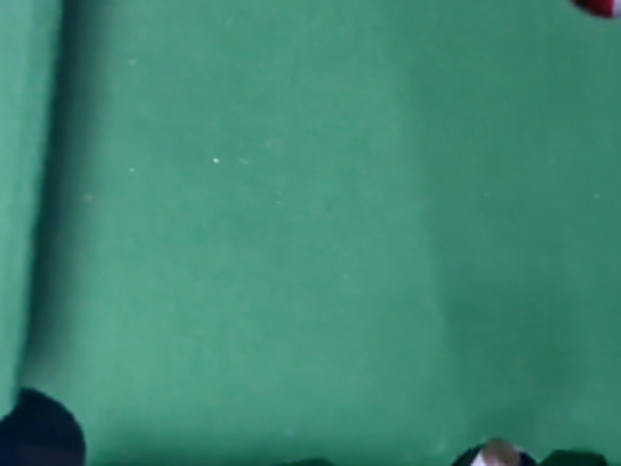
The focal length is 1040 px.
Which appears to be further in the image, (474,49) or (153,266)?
(153,266)

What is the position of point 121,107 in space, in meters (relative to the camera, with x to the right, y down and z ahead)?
(-0.052, -0.035, 0.300)

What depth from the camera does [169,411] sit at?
32.9 cm

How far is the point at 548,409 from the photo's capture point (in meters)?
0.33

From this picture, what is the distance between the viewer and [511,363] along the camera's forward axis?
1.054ft

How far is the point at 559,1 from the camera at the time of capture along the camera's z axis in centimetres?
28.7

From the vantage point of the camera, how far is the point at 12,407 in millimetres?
314

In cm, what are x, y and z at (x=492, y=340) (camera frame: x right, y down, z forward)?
(5.6, 3.3, 31.9)

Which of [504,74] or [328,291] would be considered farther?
[328,291]

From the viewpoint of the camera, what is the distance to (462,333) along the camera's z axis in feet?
1.05

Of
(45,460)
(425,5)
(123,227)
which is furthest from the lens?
(45,460)

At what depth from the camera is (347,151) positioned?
0.30 metres

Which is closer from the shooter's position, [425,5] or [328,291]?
[425,5]

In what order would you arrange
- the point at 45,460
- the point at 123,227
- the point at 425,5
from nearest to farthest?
the point at 425,5 < the point at 123,227 < the point at 45,460

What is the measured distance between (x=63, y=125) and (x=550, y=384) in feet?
0.54

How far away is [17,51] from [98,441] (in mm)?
122

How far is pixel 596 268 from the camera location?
31.1 cm

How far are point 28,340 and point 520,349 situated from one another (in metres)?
0.15

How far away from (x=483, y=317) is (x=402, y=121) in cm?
6.6

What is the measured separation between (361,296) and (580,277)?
67 millimetres

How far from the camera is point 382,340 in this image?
0.32m

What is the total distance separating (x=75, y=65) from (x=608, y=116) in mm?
151

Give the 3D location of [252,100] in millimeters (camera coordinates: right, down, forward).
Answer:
(-16, -38, 299)
